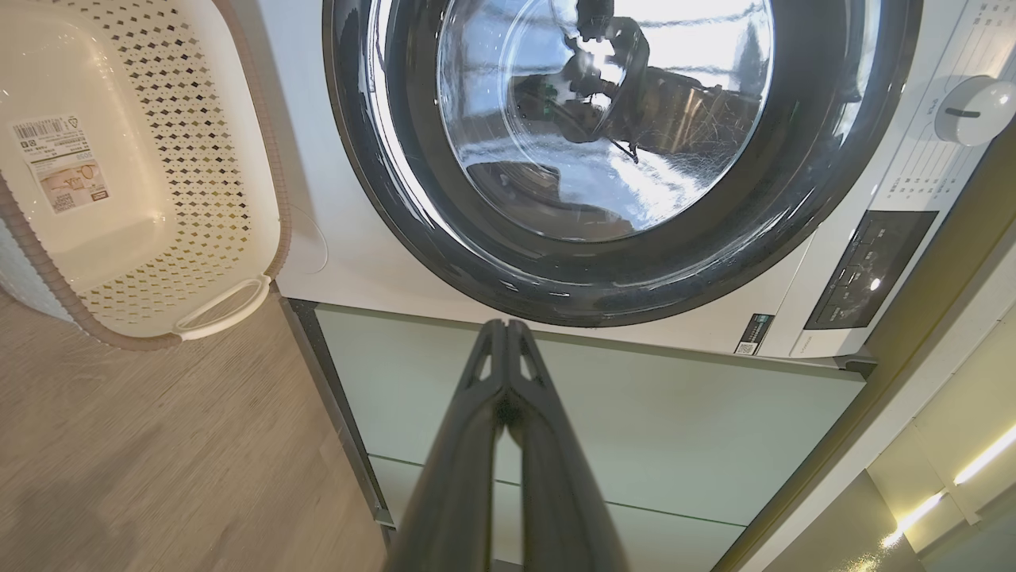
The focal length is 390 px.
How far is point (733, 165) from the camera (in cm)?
35.8
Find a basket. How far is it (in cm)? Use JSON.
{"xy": [230, 158], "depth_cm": 40.4}
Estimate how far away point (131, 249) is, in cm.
39.0
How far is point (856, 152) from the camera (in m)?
0.294
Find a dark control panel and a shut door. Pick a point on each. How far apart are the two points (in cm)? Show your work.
Dark control panel: at (869, 271), depth ~ 39.6 cm
Shut door: at (818, 158), depth ~ 31.2 cm
Gap in the image plane ~ 15.5 cm
Depth gap = 39.6 - 31.2 = 8.4 cm
Total distance = sqrt(gap in the image plane**2 + depth gap**2) = sqrt(15.5**2 + 8.4**2) = 17.6 cm
